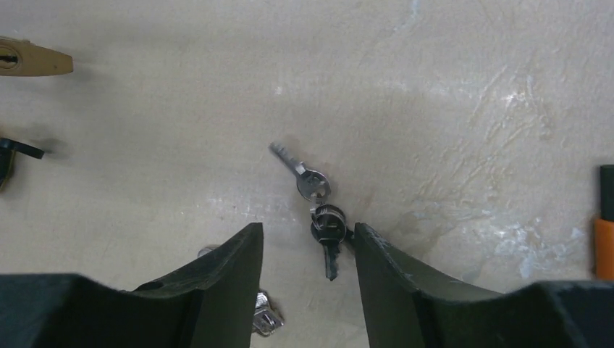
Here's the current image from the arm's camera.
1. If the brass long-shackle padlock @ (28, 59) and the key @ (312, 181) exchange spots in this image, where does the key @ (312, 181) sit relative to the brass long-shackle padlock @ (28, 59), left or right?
left
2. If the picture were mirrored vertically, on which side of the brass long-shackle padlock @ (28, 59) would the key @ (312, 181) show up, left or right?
right
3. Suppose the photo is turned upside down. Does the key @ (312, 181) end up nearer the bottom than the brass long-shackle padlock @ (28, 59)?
no
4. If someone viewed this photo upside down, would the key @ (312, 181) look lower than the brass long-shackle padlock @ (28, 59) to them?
no
